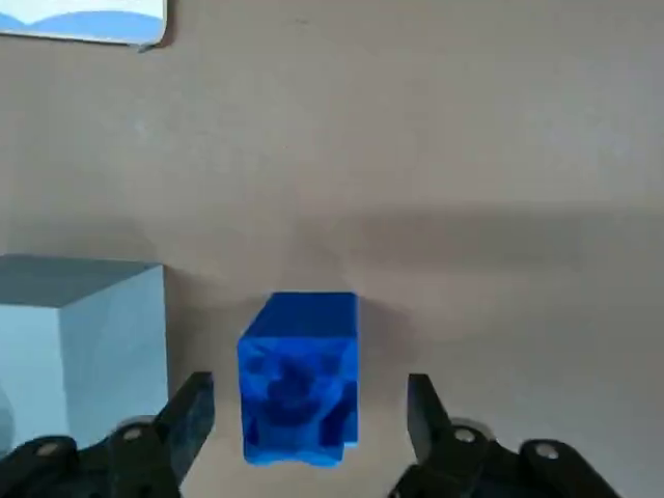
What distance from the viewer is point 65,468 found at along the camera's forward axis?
0.311ft

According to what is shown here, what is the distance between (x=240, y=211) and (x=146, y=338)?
79mm

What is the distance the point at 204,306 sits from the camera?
217 mm

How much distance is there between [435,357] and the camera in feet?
0.711

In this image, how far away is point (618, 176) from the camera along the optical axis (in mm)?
198

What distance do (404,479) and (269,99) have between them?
17.6cm

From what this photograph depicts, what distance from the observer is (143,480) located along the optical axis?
3.06 inches

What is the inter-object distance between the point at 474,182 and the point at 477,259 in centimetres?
4.0

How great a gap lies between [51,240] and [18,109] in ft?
0.222

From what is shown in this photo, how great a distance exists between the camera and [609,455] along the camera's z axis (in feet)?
0.730

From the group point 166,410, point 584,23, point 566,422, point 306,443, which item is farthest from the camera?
point 566,422

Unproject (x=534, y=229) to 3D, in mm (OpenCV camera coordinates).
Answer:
(102, -13, 204)

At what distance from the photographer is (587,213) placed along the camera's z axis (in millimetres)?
201

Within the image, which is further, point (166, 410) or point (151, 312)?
point (151, 312)

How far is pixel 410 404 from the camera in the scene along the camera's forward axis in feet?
0.450

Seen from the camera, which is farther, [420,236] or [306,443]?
[420,236]

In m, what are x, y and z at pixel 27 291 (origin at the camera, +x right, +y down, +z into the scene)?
(-0.122, 0.014, 0.159)

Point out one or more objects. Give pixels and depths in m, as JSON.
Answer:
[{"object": "grey block", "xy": [84, 332], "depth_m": 0.154}, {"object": "blue toy", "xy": [298, 376], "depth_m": 0.144}]
